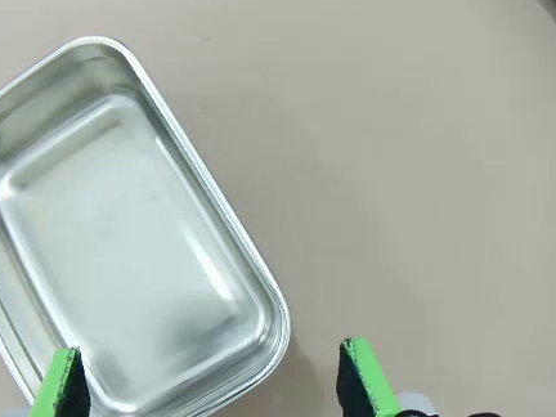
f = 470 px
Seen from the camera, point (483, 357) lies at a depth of 24.9 cm.
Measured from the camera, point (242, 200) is 25.4 cm away.
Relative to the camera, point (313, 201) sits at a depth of 25.6 cm.
